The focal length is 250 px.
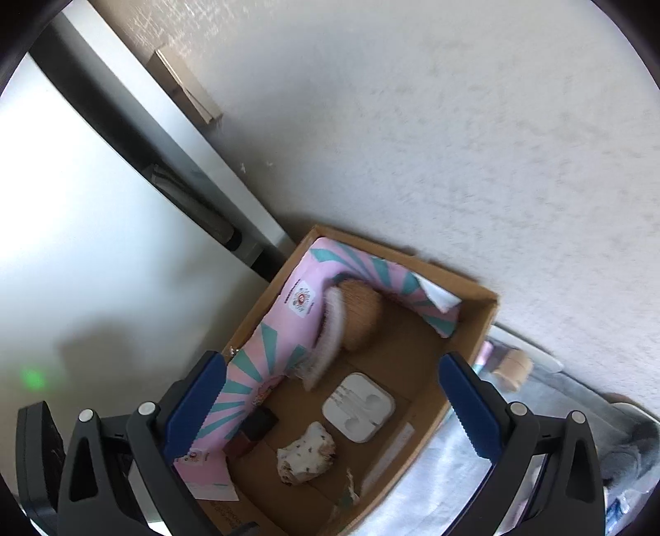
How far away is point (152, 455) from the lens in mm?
42

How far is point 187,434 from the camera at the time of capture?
0.213 feet

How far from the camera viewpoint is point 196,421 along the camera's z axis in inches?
2.86

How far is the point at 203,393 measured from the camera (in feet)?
0.267

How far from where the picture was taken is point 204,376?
3.31 inches

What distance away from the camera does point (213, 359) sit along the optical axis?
0.093 meters

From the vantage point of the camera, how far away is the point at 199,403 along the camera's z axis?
0.077 m

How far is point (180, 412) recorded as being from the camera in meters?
0.064
